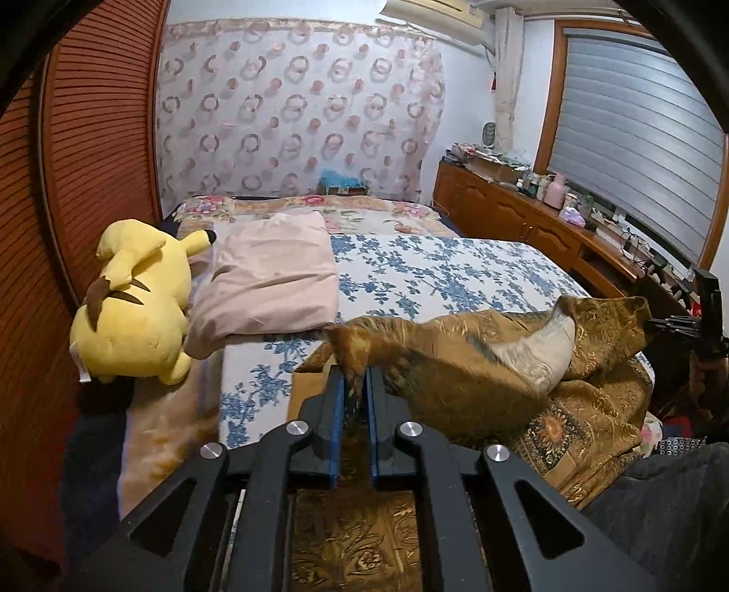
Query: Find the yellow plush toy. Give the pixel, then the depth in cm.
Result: (137, 301), 38.6 centimetres
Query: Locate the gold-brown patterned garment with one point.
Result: (570, 401)
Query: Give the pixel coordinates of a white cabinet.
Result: white cabinet not found
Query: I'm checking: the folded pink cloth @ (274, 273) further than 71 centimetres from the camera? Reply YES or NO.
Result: NO
